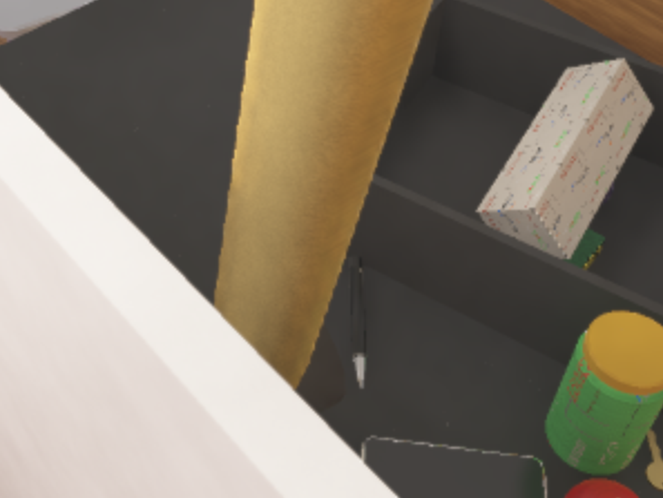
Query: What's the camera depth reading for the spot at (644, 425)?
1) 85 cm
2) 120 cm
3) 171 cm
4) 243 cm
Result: 1)
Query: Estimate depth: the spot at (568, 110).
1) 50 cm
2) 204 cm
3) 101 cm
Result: 3)
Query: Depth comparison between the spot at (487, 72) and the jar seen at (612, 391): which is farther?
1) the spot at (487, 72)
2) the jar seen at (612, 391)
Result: 1)
